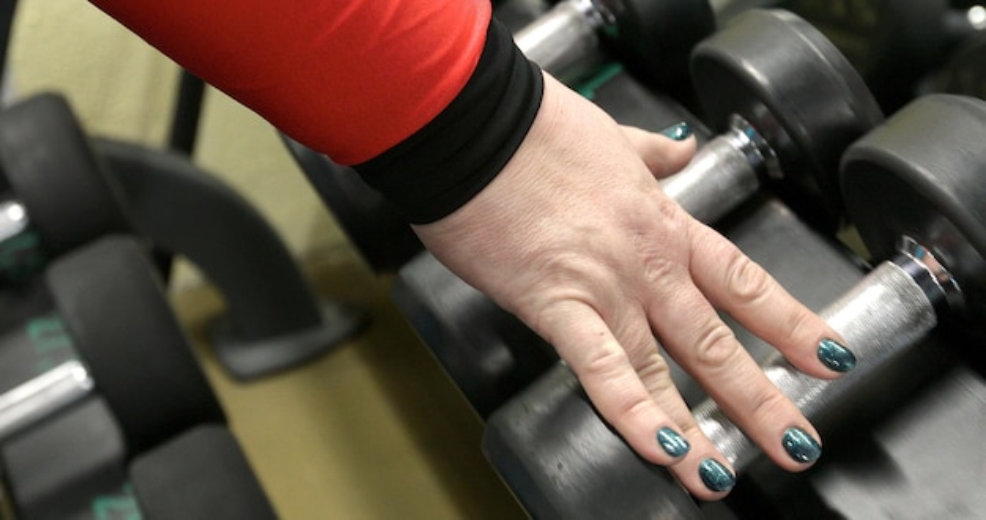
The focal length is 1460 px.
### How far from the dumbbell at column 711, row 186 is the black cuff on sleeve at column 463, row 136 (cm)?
14.4 centimetres

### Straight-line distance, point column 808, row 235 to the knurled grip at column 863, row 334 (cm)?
8.3 centimetres

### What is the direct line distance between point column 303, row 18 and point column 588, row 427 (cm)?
20.1 centimetres

